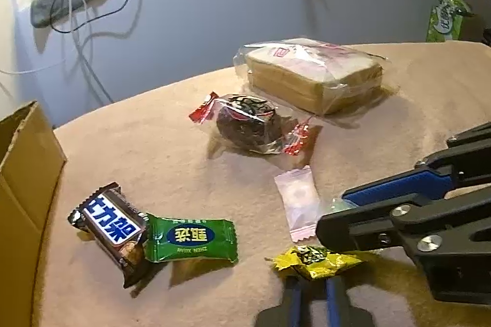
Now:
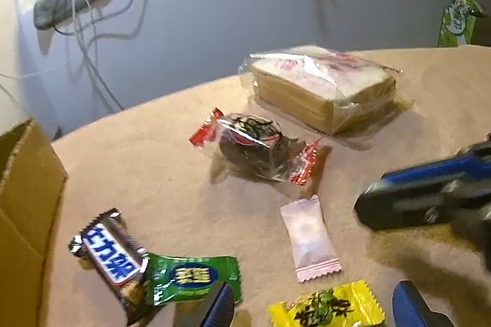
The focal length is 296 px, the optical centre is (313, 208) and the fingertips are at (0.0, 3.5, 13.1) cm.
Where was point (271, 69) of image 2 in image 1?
[264, 57]
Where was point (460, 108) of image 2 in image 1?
[445, 94]
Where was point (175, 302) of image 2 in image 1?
[173, 260]
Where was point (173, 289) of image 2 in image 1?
[172, 247]
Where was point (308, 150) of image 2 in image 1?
[300, 127]
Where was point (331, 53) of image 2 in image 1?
[321, 44]
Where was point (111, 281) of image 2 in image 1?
[110, 244]
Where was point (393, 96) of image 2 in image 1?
[379, 82]
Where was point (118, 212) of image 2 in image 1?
[117, 185]
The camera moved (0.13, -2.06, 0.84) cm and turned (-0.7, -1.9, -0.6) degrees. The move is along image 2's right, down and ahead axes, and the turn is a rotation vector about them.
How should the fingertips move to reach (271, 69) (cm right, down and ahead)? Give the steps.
Match in image 1: (264, 57)
Lens distortion: too large to triangulate
Estimated depth: about 22.1 cm
Right of the camera: about -3.5 cm
Down from the camera: about -11.4 cm
From the fingertips = (right, down, depth) - fingertips = (-3.5, -11.4, 22.1) - (0.0, 3.5, 13.1) = (-3.5, -14.9, 9.0) cm
Would closing now pinch that exact spot? no
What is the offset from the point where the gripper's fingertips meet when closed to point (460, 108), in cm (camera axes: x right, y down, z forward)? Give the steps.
Match in image 1: (445, 94)
Lens distortion: too large to triangulate
Estimated depth: about 24.5 cm
Right of the camera: about 14.0 cm
Down from the camera: about -9.6 cm
From the fingertips = (right, down, depth) - fingertips = (14.0, -9.6, 24.5) - (0.0, 3.5, 13.1) = (14.0, -13.1, 11.4) cm
Would closing now pinch that exact spot? no
